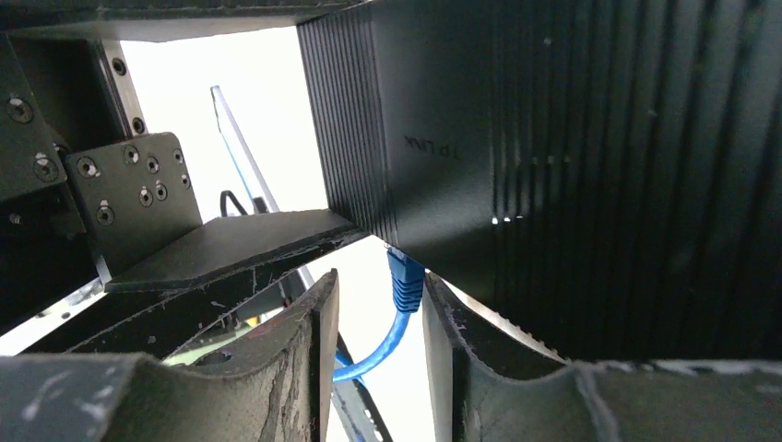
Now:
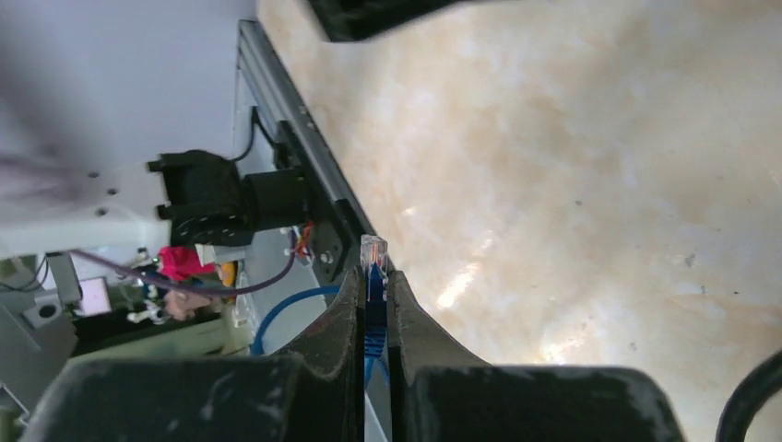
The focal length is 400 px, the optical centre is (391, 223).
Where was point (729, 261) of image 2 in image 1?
out of view
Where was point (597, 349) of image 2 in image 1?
out of view
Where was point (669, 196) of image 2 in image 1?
out of view
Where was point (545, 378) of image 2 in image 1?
on the gripper
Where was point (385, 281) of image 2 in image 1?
on the gripper
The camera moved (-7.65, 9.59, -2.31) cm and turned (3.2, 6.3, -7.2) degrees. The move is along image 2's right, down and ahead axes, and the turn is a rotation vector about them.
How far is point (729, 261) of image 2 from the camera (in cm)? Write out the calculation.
Match in image 1: out of view, so can't triangulate
Depth by eye ≈ 13.6 cm
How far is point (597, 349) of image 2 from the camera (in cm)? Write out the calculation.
Match in image 1: out of view, so can't triangulate
Depth by eye ≈ 18.5 cm
